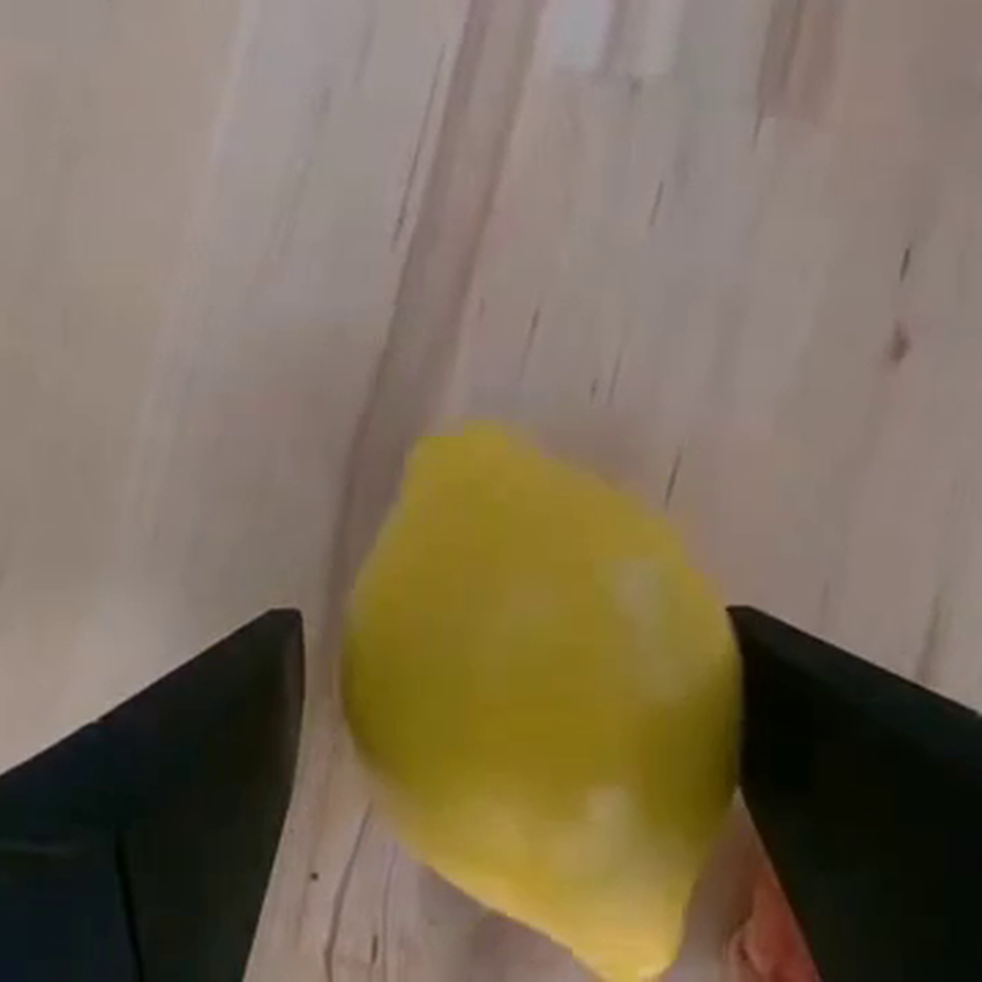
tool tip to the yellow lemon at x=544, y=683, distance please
1.9 centimetres

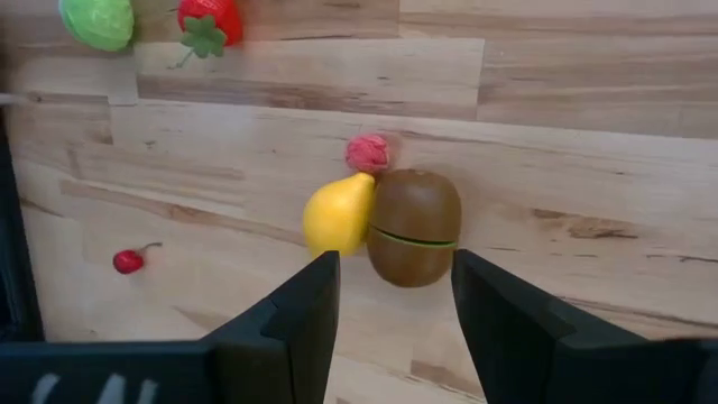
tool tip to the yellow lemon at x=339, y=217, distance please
10.7 centimetres

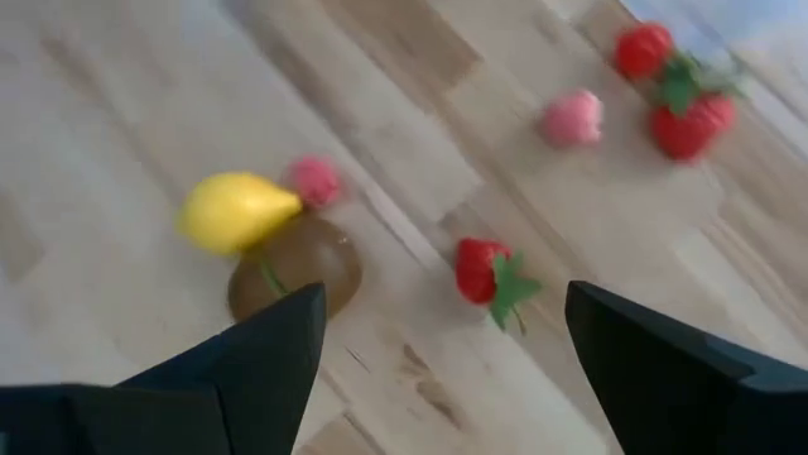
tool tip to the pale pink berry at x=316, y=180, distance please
12.3 centimetres

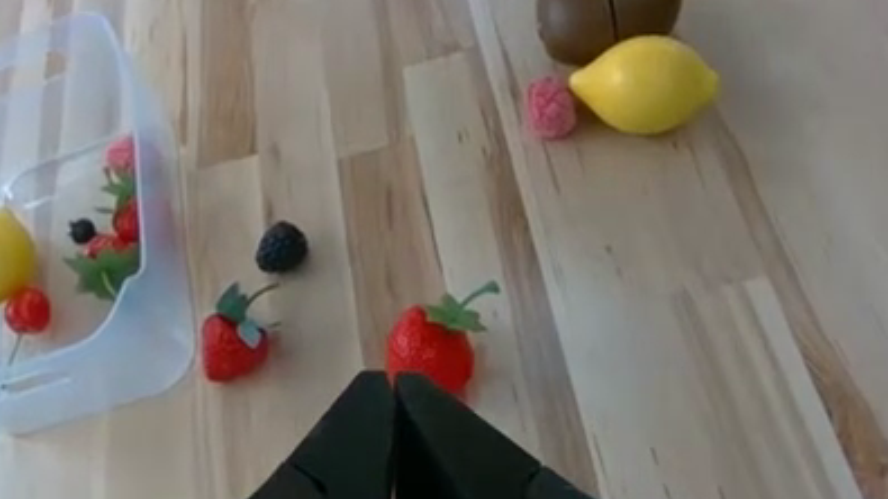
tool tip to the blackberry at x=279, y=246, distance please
24.6 centimetres

